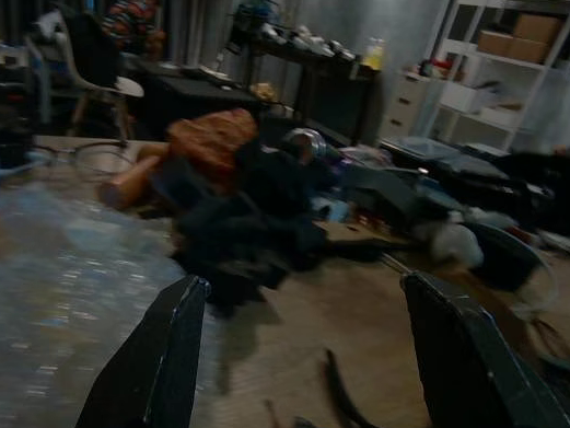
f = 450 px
The surface at [409, 152] is less than 1100 mm from camera, true? Write 1 for yes and 0 for no.
1

If I'm looking through this camera, how far away is the surface at [520, 366]?
73 mm

Give me the depth of the surface at [318, 258].
427 mm

If I'm looking through this camera, how far away is the surface at [228, 421]?
231 mm

Which has the lower depth value, the surface at [373, 196] or the surface at [353, 281]?
the surface at [353, 281]

How far away from the viewer does the surface at [316, 372] sit?
279 mm

Report the point-to-point distance between the surface at [228, 421] and the surface at [316, 372].
71 mm

